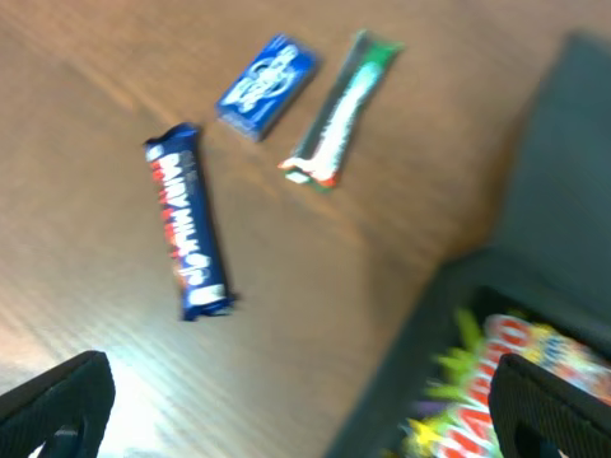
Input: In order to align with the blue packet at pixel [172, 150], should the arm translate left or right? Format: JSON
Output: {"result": "left"}
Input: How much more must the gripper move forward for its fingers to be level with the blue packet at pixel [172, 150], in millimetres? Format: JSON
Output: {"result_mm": 220}
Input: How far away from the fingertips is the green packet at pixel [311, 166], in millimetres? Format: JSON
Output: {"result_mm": 220}
